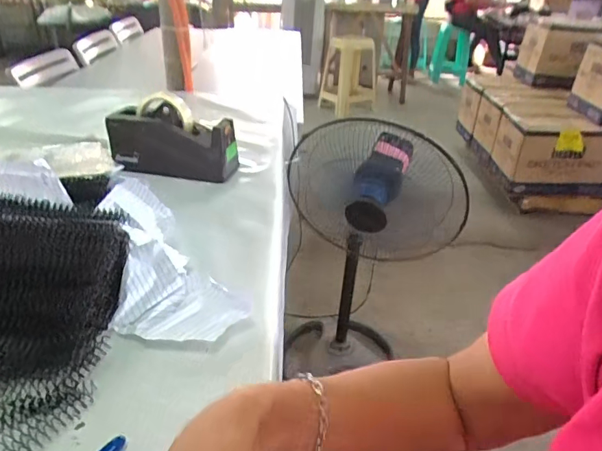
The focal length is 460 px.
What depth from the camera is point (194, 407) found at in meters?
0.379

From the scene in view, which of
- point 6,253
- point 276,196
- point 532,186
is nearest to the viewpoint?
point 6,253

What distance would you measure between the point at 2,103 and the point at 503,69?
2151mm

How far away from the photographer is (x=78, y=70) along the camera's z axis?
1629mm

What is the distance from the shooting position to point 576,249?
0.843ft

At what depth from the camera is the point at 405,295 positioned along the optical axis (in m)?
1.553

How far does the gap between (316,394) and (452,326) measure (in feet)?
4.533

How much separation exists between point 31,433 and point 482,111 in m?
2.190

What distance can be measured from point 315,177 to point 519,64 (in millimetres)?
1413

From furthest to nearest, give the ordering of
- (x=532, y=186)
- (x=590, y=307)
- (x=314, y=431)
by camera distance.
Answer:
(x=532, y=186), (x=314, y=431), (x=590, y=307)

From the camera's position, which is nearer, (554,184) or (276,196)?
(276,196)

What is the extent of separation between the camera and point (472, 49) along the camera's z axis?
2.585m

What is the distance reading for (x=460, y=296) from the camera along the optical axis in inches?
62.91

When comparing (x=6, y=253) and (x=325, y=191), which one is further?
(x=325, y=191)

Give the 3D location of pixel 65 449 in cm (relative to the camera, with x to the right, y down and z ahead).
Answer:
(-17.3, 16.5, 34.2)

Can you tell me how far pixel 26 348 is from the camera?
15.28 inches

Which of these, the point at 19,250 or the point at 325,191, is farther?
the point at 325,191

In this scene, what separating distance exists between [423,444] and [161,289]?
0.280 metres

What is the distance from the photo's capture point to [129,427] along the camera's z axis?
36.0 centimetres

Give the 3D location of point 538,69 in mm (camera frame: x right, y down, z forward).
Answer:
(983, -647, 1925)

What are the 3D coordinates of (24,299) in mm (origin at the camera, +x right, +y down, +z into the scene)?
(-244, 65, 410)

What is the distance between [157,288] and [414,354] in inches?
49.61

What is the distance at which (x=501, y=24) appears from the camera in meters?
2.506
